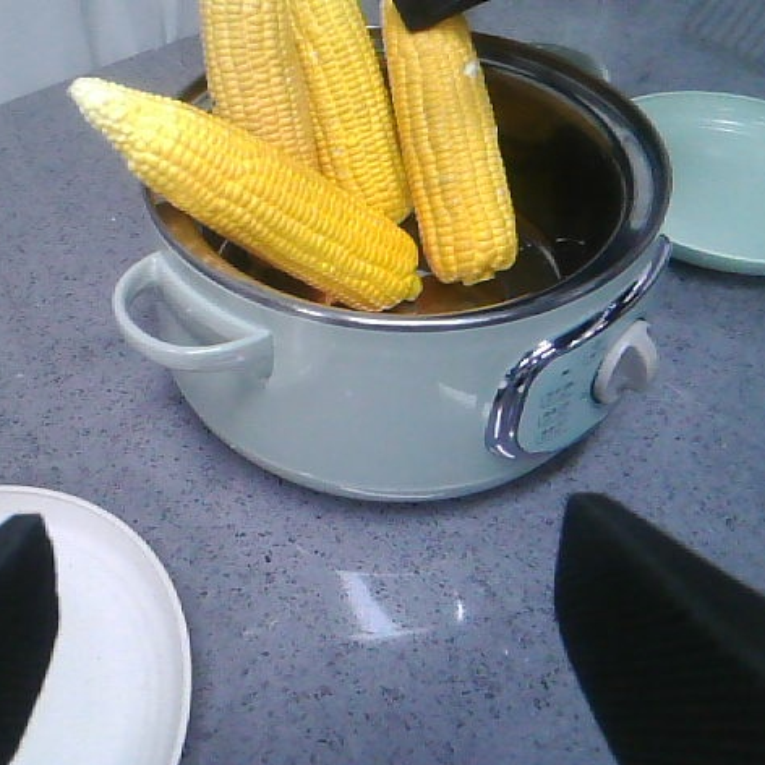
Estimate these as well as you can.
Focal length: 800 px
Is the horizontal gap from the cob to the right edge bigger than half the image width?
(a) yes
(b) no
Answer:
a
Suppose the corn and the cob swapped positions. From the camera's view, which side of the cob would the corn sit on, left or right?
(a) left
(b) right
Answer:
a
